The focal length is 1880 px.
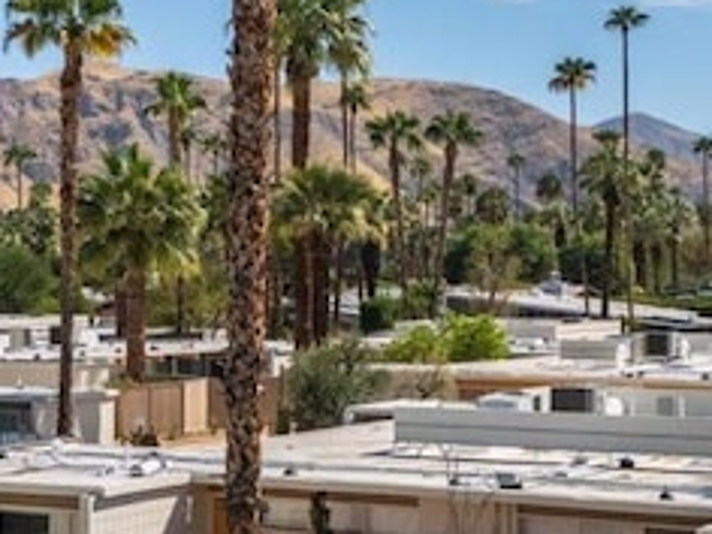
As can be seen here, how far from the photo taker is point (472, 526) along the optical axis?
2409 centimetres

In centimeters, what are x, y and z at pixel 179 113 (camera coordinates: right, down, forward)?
(-639, -558, 6797)

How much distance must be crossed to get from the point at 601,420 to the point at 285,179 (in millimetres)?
30665

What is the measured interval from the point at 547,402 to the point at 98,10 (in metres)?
16.7

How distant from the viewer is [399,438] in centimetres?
2973

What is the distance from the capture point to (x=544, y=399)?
3199 cm

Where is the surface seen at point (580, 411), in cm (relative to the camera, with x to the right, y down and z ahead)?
(355, 230, 3072)

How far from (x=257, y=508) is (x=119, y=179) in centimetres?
2876

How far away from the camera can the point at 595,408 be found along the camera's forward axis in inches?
1233

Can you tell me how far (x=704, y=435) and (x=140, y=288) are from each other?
75.9ft

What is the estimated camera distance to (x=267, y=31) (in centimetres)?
1943

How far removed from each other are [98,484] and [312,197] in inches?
1293

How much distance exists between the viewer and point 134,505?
2466 centimetres

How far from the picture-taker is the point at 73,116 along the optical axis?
143ft

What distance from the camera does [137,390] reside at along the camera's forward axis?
42.2 m

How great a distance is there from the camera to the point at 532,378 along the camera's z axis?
42.2m

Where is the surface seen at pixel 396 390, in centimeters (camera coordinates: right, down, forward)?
(87, 272, 4197)
